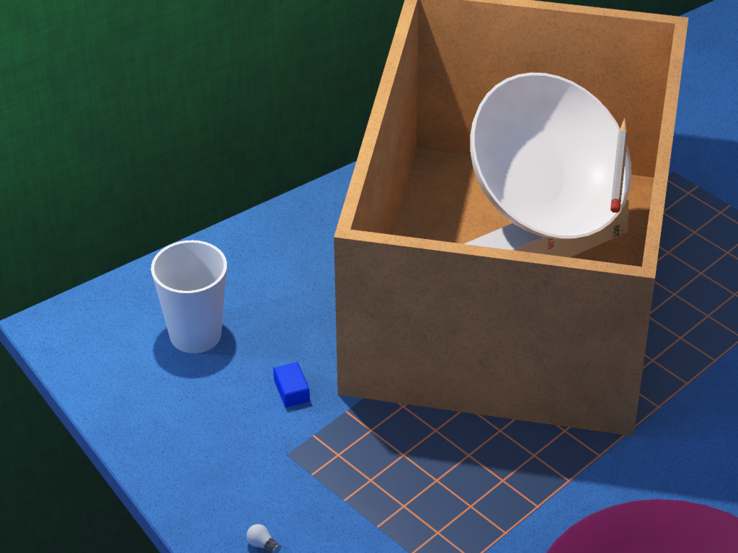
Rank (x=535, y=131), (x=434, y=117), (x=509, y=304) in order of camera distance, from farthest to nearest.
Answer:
(x=434, y=117) > (x=535, y=131) > (x=509, y=304)

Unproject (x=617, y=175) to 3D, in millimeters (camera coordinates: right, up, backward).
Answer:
(254, 103, -2032)

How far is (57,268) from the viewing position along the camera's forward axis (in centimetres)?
229.3

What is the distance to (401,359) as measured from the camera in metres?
1.962

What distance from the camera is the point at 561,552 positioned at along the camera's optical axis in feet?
6.057

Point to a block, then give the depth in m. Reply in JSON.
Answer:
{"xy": [291, 384], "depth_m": 1.999}

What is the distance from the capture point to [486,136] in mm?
2050

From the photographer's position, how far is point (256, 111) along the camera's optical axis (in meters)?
2.329

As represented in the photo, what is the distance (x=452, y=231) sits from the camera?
2.184 meters

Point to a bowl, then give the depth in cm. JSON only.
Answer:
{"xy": [548, 155], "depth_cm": 208.2}

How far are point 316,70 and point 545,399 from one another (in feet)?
1.903

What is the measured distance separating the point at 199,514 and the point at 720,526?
0.494 metres

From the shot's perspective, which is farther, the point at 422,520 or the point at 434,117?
the point at 434,117

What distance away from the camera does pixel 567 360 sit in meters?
1.918

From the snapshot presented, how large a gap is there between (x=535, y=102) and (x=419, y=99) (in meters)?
0.193

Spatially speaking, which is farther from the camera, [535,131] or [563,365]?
[535,131]

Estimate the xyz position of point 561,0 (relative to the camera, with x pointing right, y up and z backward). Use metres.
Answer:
(0.245, 0.352, -2.531)

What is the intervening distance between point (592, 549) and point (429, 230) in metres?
0.470

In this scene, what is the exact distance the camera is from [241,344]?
2.068 meters
